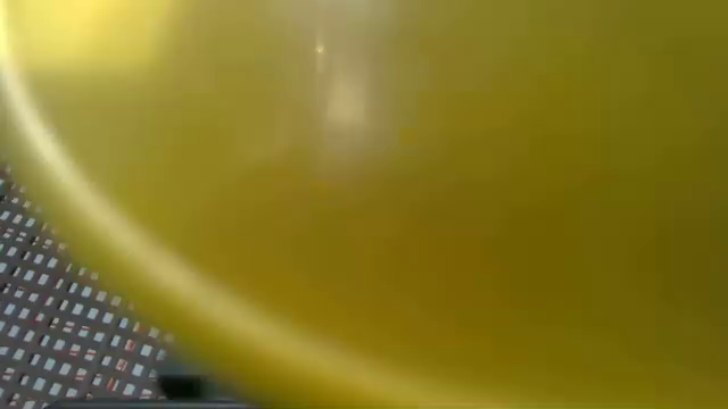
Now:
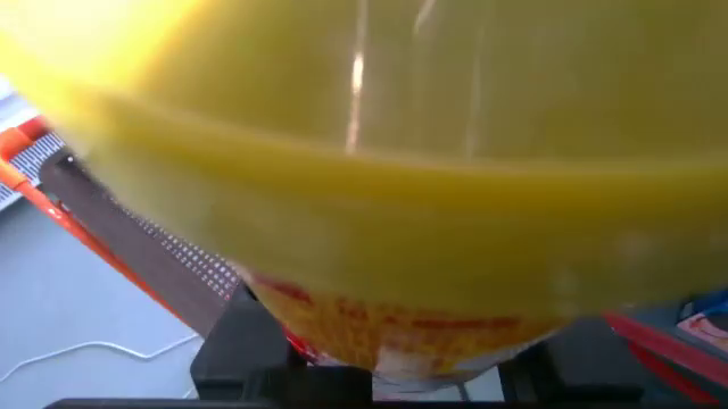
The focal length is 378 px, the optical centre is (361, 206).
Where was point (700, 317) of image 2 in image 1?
out of view
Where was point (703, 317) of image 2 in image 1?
out of view
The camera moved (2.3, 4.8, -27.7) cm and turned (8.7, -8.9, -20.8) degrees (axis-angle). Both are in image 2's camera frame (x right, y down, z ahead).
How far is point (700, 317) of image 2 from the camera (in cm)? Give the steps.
In image 1: out of view, so can't triangulate
Estimated depth ≈ 67.0 cm
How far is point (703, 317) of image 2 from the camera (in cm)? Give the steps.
In image 1: out of view, so can't triangulate
Estimated depth ≈ 66.8 cm
